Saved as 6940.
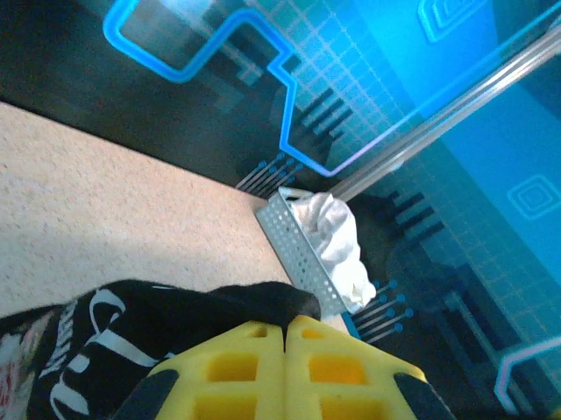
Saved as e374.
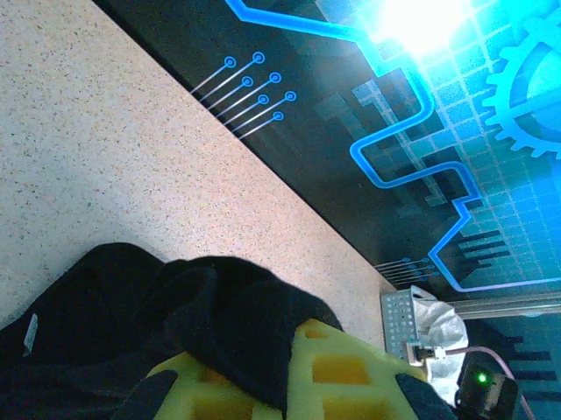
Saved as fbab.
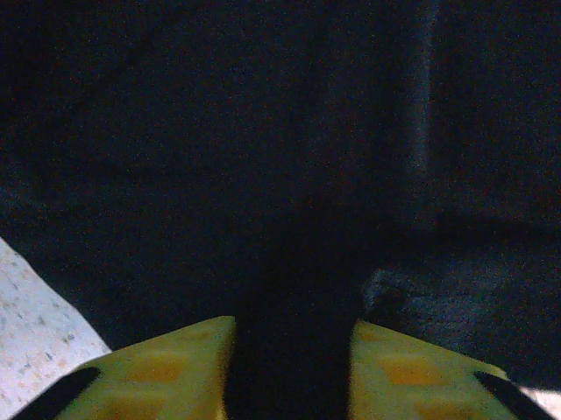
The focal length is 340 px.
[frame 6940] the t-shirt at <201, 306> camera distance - 9.6 cm
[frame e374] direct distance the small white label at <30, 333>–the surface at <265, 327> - 30.5 cm
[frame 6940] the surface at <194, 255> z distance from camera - 53.3 cm
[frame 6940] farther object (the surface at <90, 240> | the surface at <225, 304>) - The surface at <90, 240>
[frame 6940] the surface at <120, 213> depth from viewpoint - 46.6 cm
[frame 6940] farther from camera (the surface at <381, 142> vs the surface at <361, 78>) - The surface at <381, 142>
